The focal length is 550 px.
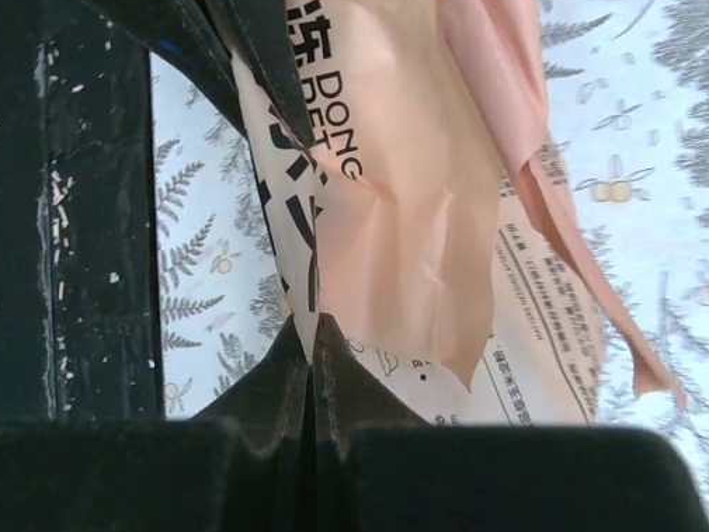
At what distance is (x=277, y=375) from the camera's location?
0.324 feet

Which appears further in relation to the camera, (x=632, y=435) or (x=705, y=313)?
(x=705, y=313)

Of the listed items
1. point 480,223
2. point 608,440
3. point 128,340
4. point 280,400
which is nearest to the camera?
point 608,440

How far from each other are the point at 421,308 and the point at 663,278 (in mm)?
155

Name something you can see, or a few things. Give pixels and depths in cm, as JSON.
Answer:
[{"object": "bag", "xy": [407, 181], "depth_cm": 14.6}]

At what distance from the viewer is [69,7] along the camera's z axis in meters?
0.307

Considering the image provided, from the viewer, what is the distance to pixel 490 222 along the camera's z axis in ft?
0.480

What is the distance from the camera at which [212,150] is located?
0.945ft

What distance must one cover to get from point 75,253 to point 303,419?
269 mm

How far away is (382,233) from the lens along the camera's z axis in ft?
0.490

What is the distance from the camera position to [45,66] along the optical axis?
307 mm

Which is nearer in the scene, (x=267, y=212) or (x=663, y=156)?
(x=267, y=212)

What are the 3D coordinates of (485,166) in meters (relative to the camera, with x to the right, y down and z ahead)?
(0.033, -0.025, 0.142)

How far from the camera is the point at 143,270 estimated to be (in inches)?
11.69

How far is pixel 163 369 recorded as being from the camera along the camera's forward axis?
0.294 m

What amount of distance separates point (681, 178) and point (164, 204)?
9.89 inches

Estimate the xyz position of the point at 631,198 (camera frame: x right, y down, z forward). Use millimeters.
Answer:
(125, -31, 256)

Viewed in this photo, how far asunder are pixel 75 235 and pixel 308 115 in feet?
0.752
